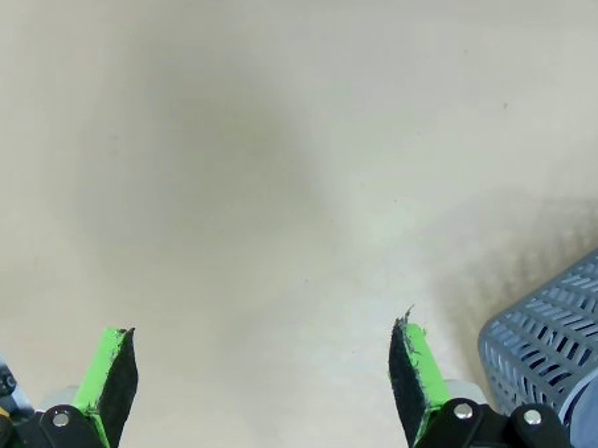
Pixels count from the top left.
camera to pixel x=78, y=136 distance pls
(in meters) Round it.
0.28 m.
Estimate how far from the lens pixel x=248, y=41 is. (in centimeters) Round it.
Approximately 28 cm.
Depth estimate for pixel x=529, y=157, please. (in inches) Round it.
It's 12 in away.
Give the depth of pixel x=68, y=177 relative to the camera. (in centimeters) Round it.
About 28 cm from the camera.
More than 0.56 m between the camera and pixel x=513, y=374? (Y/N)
N
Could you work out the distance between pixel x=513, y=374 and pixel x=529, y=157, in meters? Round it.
I'd say 0.14 m.
